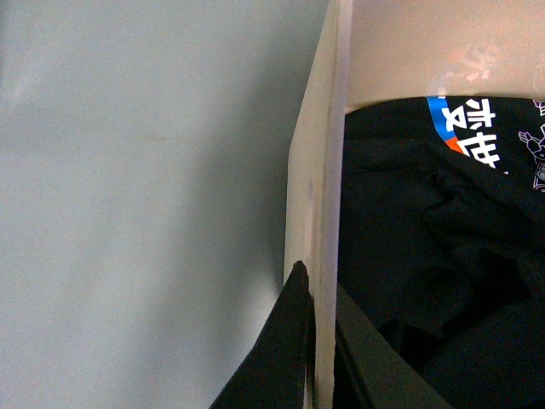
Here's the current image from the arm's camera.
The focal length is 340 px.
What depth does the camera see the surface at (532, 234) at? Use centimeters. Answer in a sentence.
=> From the lens, the surface at (532, 234) is about 22.5 cm away.
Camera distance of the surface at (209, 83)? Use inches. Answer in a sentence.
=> The surface at (209, 83) has a depth from the camera of 10.8 in.
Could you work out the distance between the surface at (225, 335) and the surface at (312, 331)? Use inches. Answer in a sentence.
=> The estimated distance from the surface at (312, 331) to the surface at (225, 335) is 7.9 in.
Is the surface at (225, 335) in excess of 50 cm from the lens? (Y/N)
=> N
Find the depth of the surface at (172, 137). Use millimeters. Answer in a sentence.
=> In this image, the depth of the surface at (172, 137) is roughly 270 mm.
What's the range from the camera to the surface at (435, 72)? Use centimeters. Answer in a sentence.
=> Looking through the camera, the surface at (435, 72) is about 21.1 cm away.
